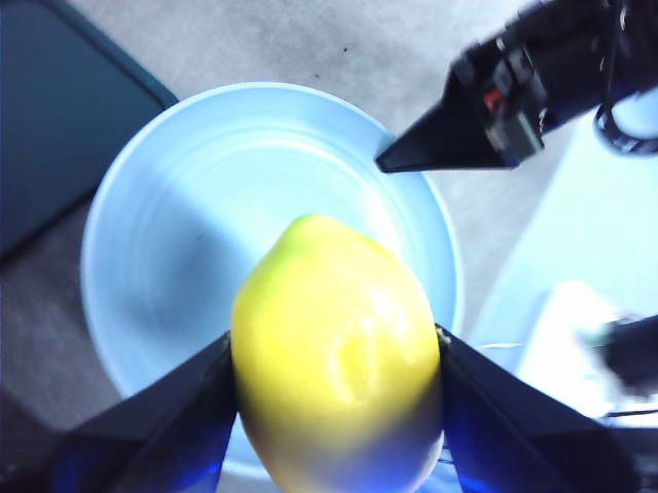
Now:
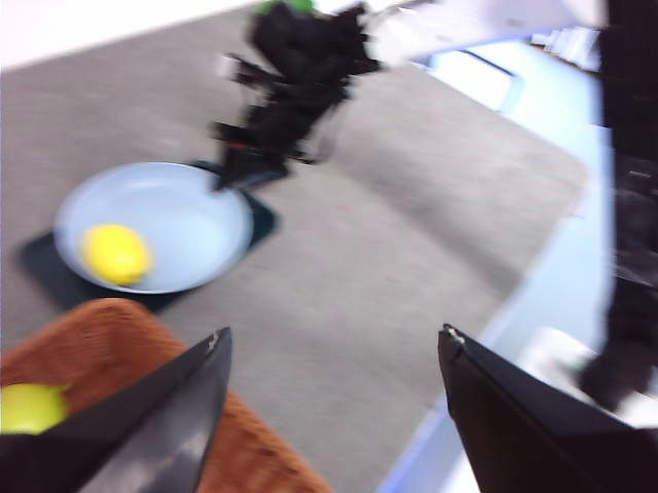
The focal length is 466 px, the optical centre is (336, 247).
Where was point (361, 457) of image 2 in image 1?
out of view
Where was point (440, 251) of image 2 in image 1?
hidden
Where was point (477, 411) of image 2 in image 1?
on the gripper
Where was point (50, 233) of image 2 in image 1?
out of view
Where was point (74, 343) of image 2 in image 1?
out of view
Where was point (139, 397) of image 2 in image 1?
on the gripper
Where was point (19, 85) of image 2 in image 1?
out of view
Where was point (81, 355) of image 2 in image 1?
out of view
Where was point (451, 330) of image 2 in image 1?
on the gripper
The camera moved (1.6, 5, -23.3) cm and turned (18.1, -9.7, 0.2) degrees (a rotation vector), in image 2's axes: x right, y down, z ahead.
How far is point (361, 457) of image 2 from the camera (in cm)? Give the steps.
Match in image 1: out of view, so can't triangulate
Depth ~ 45.1 cm
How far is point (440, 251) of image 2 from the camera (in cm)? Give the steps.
Match in image 1: hidden, so can't triangulate
Depth ~ 65.7 cm
